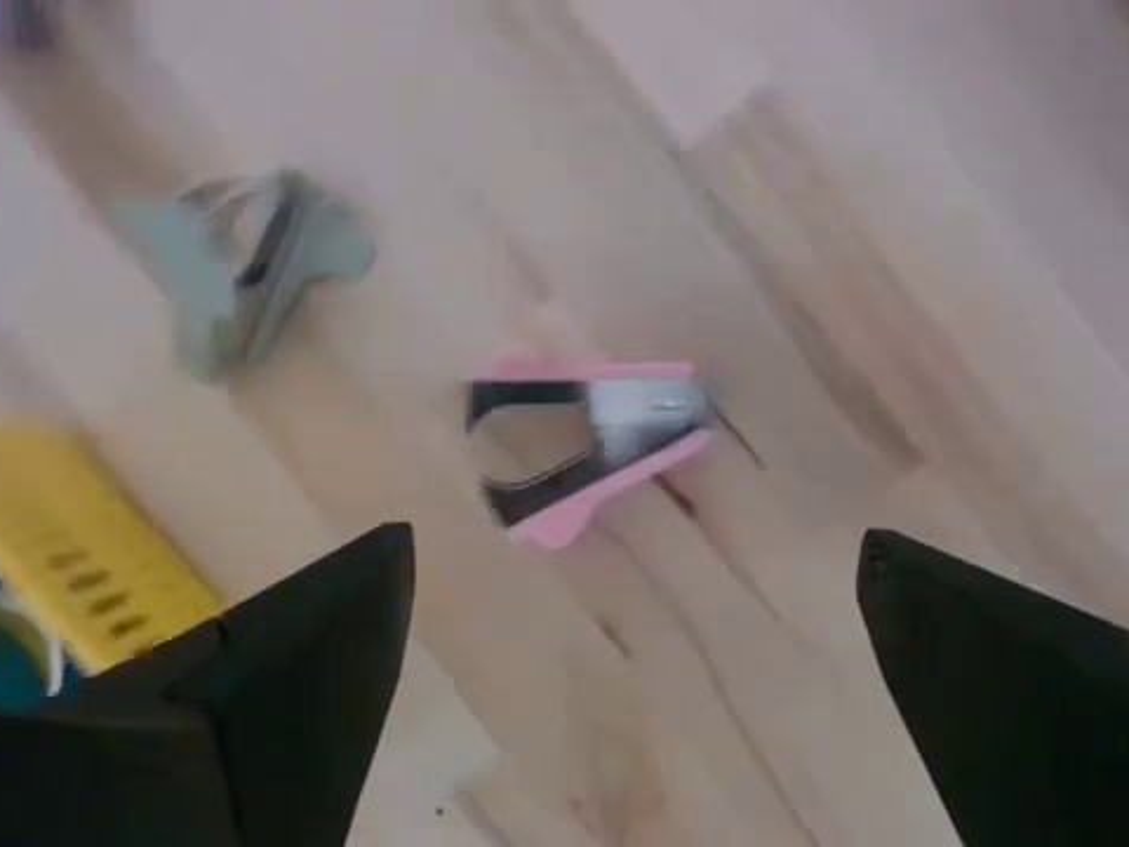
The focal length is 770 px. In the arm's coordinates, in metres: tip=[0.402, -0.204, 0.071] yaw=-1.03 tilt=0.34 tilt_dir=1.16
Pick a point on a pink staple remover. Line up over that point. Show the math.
Pink staple remover: at (647, 403)
Spot straight below the gripper: (674, 479)
Offset right in the picture ≈ -0.005 m
Offset up in the picture ≈ 0.018 m
Picture right, in the arm's axes = (cos(yaw), sin(yaw)) = (cos(-1.03), sin(-1.03)) = (0.515, -0.857)
Picture up, in the arm's axes = (-sin(yaw), cos(yaw)) = (0.857, 0.515)
Move = offset right × picture right + offset up × picture up = -0.005 × (0.515, -0.857) + 0.018 × (0.857, 0.515) = (0.013, 0.014) m
New position = tip + move = (0.402, -0.204) + (0.013, 0.014) = (0.415, -0.190) m
Length of the move = √(0.013² + 0.014²) = 0.019 m
Lined up before the move (within 0.02 m)? 0.019 < 0.02, so yes
